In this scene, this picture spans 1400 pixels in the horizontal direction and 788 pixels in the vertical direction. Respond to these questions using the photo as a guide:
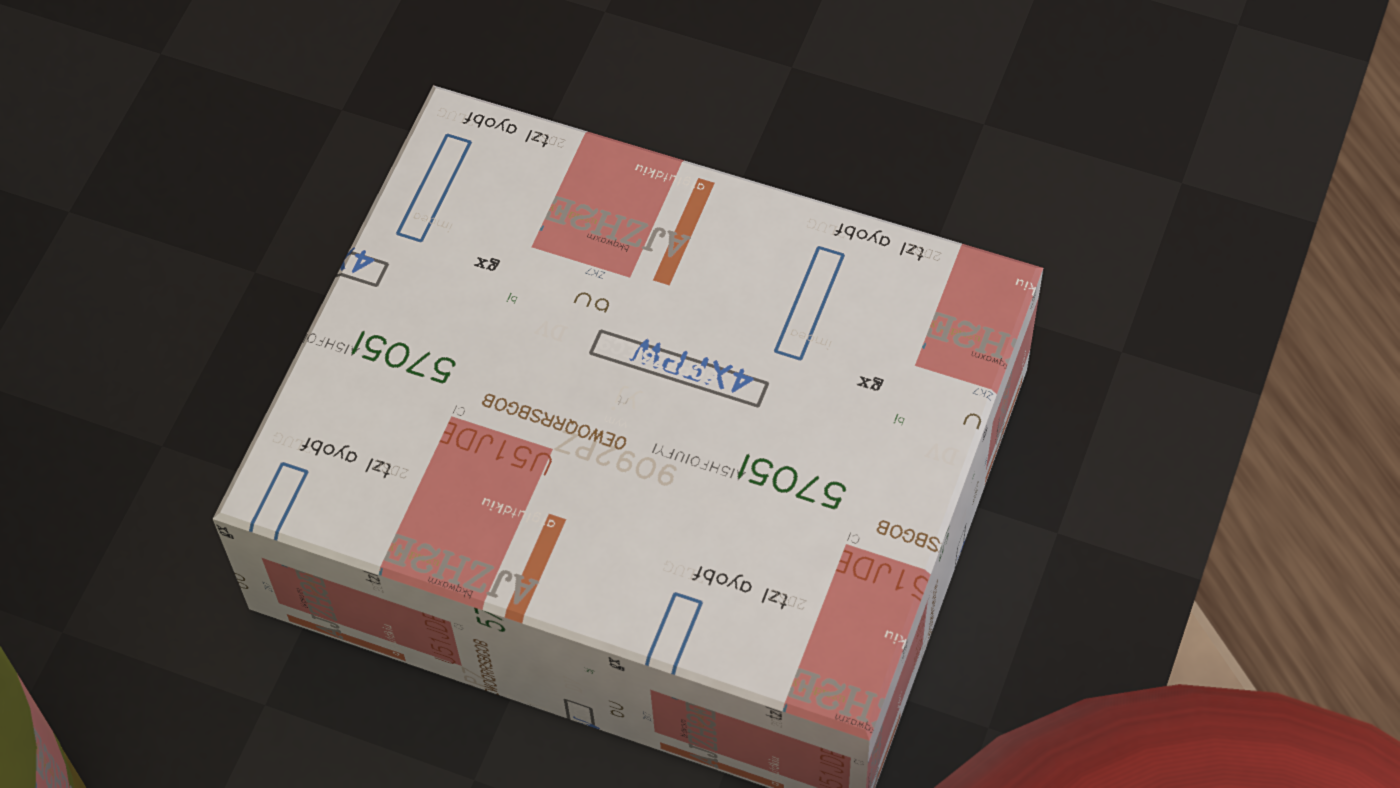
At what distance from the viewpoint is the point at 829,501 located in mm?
332

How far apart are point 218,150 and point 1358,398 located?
762 millimetres

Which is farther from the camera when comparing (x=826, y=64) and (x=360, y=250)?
(x=826, y=64)

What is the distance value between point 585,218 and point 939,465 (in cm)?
5.7

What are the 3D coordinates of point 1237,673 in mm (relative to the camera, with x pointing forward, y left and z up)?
(351, -69, -36)

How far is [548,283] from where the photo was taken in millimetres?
348

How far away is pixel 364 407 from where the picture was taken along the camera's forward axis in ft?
1.116

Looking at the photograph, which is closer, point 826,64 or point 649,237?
point 649,237

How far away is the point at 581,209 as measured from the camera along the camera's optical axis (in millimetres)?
353

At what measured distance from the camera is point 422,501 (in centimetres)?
33.3

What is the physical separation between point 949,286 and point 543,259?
0.052 meters

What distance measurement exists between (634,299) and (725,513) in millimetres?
32

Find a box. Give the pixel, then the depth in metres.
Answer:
[636,444], 0.337 metres

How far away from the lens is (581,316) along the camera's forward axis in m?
0.346

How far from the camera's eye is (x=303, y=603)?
1.141 feet

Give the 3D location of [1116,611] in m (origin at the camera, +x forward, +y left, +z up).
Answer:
(0.355, -0.054, -0.028)

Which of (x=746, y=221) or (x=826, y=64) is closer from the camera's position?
(x=746, y=221)

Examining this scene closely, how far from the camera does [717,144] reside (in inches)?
15.41
